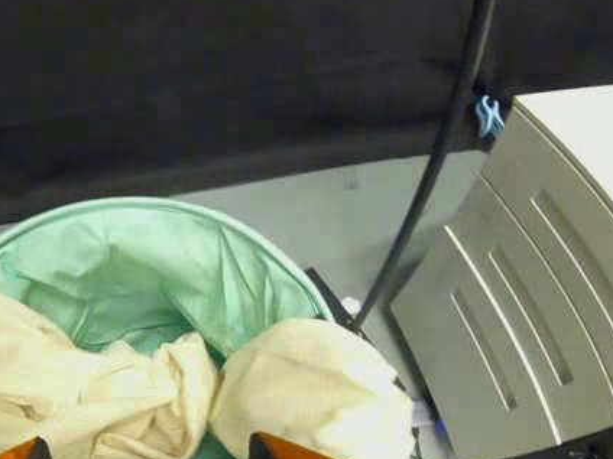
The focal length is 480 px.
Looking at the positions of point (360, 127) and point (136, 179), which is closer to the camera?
point (136, 179)

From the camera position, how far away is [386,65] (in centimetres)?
99.5

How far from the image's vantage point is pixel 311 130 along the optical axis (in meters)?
1.081

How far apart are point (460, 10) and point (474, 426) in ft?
3.118

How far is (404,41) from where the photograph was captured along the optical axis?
952 mm

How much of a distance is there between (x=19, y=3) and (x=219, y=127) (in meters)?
0.507

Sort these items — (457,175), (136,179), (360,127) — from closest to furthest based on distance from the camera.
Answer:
(136,179), (360,127), (457,175)

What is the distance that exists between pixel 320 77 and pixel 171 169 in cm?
41.0

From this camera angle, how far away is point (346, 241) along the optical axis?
3.548 feet

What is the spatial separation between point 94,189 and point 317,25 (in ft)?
2.069

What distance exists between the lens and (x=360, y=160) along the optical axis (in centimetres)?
126.3

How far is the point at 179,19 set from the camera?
0.704m

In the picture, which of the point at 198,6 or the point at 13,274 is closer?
the point at 13,274

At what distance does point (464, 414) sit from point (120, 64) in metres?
0.921

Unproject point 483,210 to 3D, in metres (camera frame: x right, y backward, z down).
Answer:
(0.255, -0.619, -0.030)

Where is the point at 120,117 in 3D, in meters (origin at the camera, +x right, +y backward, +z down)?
(-0.353, -0.830, -0.255)

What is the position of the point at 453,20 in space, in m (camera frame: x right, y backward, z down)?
(0.391, -0.953, -0.531)

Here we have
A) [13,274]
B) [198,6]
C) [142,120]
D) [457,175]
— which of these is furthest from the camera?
[457,175]

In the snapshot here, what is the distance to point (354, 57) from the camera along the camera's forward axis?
3.072ft

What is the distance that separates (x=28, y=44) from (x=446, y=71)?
3.131ft

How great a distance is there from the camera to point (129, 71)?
0.749 metres

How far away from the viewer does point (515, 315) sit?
1.931 feet
